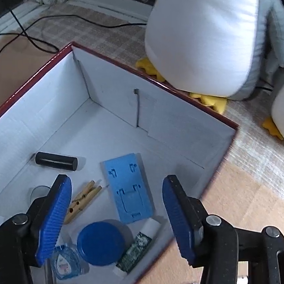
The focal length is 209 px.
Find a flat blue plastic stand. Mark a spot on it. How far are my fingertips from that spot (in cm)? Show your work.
Where the fingertips would meet: at (118, 183), depth ≈ 12.9 cm
Flat blue plastic stand: at (127, 188), depth ≈ 22.3 cm
Ahead = object depth - fingertip depth = 22.3 - 12.9 = 9.4 cm
Right of the fingertips ≈ 1.1 cm
Down from the fingertips ≈ 3.3 cm
Distance = √(ahead² + right² + down²) = √(9.4² + 1.1² + 3.3²) = 10.0 cm
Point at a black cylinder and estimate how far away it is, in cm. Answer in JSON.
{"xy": [56, 161], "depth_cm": 24.0}
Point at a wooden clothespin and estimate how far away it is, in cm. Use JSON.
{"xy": [83, 200], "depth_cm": 21.7}
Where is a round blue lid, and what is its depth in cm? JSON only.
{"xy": [101, 242], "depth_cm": 19.0}
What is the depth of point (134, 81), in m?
0.193
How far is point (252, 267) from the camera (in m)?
0.054
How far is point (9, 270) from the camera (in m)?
0.048
